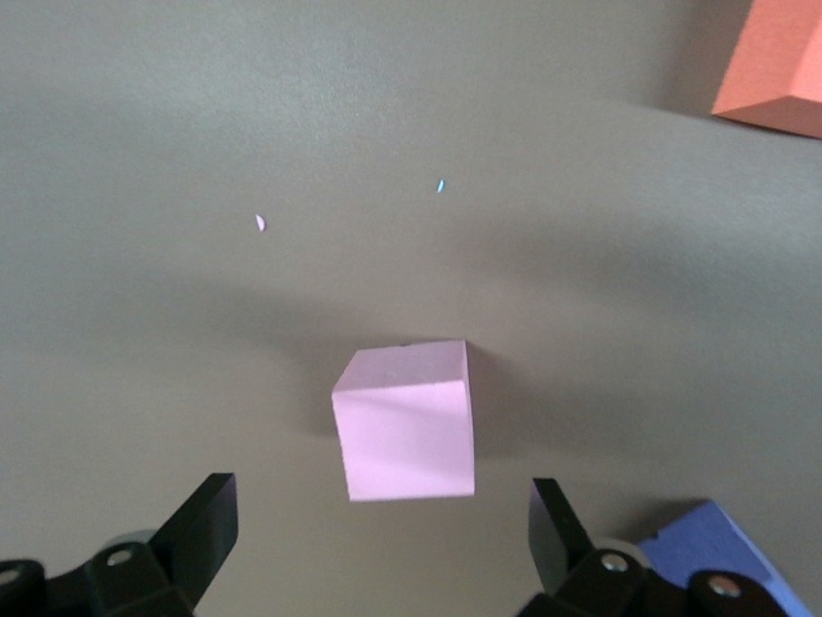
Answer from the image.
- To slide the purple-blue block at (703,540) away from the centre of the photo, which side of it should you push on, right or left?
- left
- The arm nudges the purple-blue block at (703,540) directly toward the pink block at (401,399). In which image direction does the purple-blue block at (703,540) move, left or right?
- left
